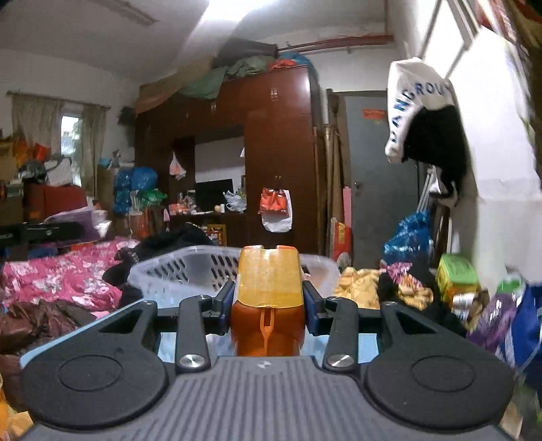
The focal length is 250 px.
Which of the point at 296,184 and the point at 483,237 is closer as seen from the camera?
the point at 483,237

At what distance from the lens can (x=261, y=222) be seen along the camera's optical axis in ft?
9.058

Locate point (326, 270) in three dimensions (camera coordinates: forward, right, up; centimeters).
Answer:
(37.6, 8.9, -6.6)

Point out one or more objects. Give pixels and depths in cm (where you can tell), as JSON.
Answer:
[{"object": "brown wardrobe", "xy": [271, 152], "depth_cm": 262.1}, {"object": "orange box", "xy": [267, 295]}, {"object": "white slotted laundry basket", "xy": [190, 271], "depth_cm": 47.3}]

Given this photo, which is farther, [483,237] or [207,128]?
[207,128]

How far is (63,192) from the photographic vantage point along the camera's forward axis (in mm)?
2297

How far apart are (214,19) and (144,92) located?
1.628m

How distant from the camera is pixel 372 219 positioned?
2585 mm

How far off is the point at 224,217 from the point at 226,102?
1387 millimetres

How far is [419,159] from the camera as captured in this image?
1.108 metres

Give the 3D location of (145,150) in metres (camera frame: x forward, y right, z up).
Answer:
(3.349, -1.821, 1.141)

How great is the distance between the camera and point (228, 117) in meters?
2.755

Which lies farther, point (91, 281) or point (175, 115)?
point (175, 115)

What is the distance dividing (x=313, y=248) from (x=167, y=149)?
232.8 centimetres

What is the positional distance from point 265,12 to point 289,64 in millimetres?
884

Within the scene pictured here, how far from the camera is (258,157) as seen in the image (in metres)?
2.685

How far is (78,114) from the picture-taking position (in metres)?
2.764

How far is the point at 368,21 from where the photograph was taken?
7.230 feet
